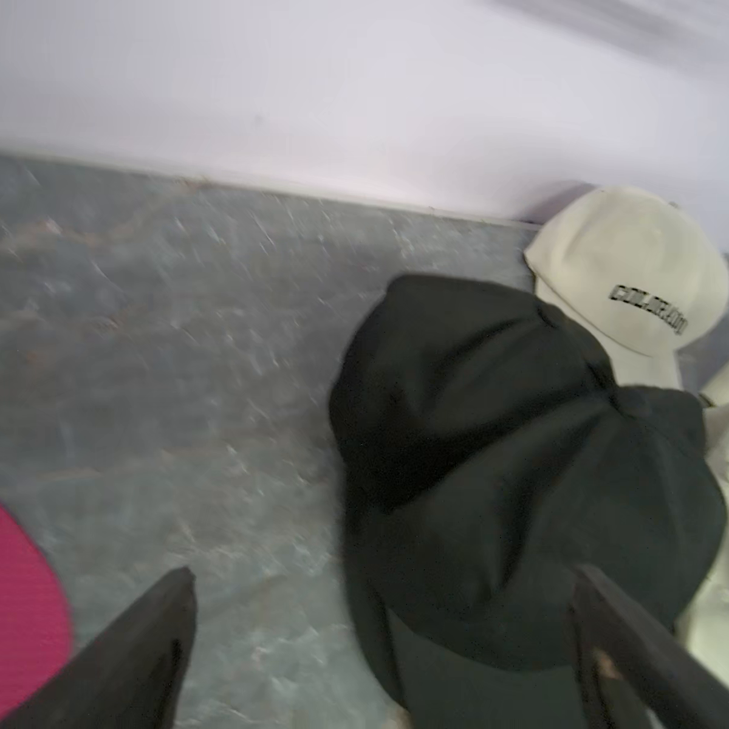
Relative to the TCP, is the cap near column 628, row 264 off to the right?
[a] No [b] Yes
[b]
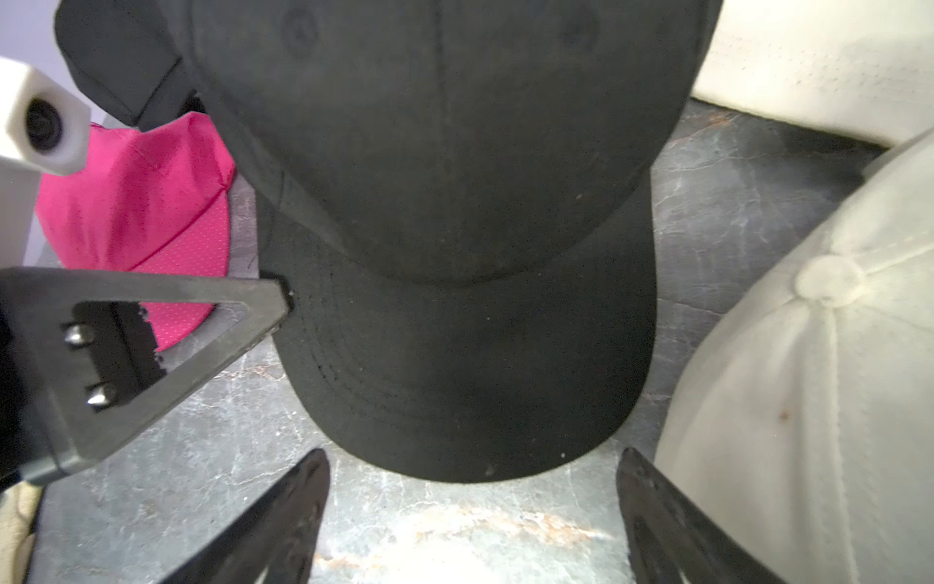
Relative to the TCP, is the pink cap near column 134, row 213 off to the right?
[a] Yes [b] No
[b]
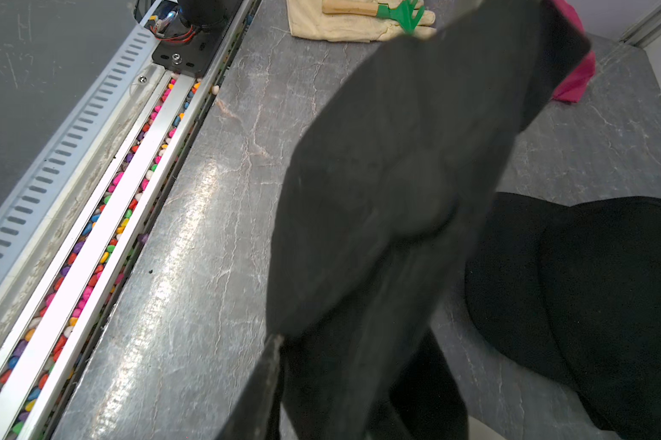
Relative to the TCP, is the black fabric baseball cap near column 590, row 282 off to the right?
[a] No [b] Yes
[b]
